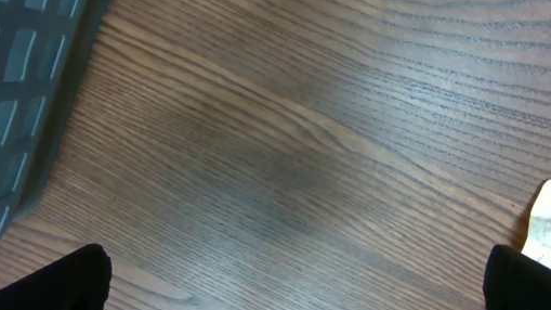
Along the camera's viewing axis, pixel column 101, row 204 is 10.4 in out.
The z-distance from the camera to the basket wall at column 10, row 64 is 6.6 in.
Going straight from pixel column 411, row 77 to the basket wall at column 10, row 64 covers 8.6 in.
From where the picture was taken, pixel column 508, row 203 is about 8.9 in away.
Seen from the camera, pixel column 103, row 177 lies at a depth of 10.2 in.
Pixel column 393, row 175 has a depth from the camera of 9.1 in.
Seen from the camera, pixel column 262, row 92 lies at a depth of 9.2 in.
